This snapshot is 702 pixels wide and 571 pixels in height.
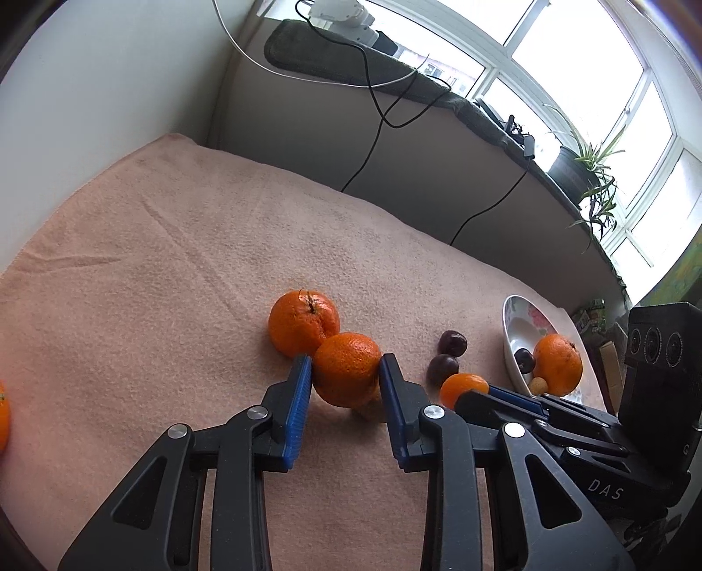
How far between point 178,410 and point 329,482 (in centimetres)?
8.3

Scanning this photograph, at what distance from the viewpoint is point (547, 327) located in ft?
0.959

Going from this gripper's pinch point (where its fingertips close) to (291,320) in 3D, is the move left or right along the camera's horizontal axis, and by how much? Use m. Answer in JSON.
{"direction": "left", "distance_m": 0.028}

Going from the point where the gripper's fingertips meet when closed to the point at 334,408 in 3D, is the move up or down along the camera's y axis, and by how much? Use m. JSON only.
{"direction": "down", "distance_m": 0.030}

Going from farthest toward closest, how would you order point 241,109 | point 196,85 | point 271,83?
point 241,109 → point 271,83 → point 196,85

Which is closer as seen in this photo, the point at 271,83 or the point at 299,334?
the point at 299,334

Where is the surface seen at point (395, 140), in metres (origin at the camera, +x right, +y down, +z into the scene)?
(0.079, -0.242, 0.377)

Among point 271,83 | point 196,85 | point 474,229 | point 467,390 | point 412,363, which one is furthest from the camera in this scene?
point 474,229

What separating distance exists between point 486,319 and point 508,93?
4.116 feet

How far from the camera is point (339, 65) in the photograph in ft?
0.959

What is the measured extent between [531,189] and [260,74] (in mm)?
538

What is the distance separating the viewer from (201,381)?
0.119 m

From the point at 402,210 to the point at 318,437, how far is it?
423mm

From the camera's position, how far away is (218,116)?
1.136 feet

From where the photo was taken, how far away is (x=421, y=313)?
23.0 centimetres

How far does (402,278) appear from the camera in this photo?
252mm

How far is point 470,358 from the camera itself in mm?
223

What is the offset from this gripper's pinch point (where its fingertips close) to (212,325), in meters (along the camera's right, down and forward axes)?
(-0.076, -0.016, 0.010)

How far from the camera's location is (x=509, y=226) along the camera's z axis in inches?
18.98

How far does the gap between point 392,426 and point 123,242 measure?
0.198 m

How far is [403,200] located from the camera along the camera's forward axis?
0.452 m

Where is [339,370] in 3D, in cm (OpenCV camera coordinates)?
(-0.3, 3.4, 11.5)

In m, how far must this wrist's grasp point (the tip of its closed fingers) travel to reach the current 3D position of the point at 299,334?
0.028

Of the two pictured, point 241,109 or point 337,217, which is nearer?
point 337,217

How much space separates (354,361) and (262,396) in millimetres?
54

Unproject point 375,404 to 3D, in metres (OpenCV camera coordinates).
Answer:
(0.016, 0.059, 0.132)

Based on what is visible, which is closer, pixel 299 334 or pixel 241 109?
pixel 299 334
